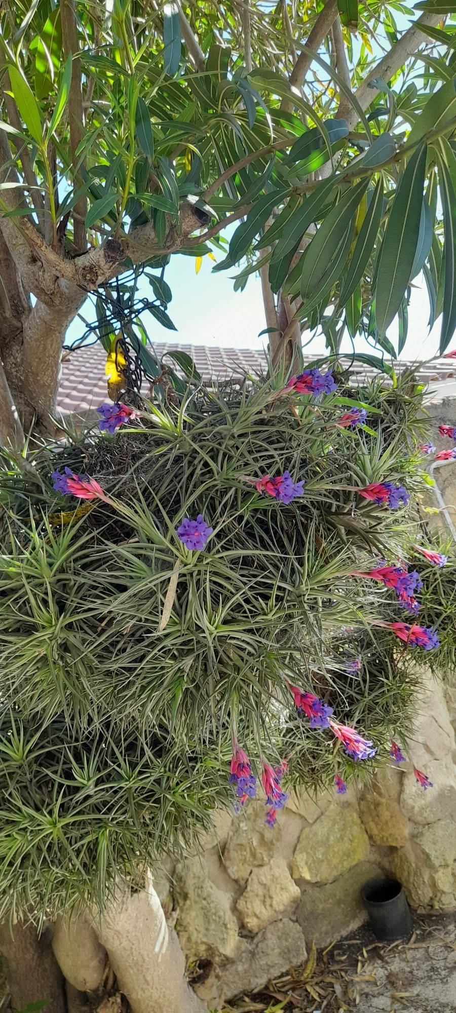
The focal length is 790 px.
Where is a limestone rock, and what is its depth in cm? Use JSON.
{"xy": [256, 962], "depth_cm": 150.2}
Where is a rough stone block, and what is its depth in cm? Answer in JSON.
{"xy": [334, 904], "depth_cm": 162.8}
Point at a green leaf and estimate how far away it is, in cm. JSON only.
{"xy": [399, 241], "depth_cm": 64.0}
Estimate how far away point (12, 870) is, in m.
0.768
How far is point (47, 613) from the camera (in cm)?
63.5
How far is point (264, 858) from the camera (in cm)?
154.9
